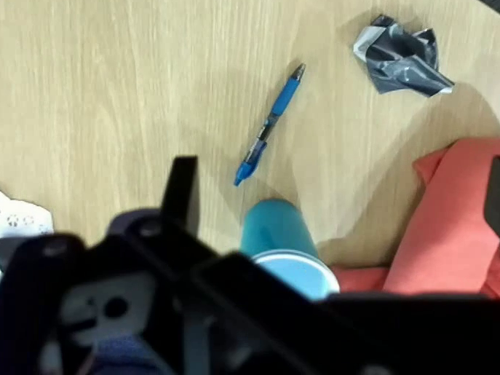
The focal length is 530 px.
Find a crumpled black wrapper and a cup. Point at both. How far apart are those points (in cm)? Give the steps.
Crumpled black wrapper: at (402, 59), depth ≈ 47.5 cm
Cup: at (274, 229), depth ≈ 46.6 cm
Offset across the image ≈ 18.8 cm
Depth offset = 47.5 - 46.6 = 0.9 cm
Total distance = √(offset across the image² + depth offset²) = √(18.8² + 0.9²) = 18.8 cm
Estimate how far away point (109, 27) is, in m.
0.48
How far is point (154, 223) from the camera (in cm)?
11.6
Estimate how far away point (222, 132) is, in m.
0.52
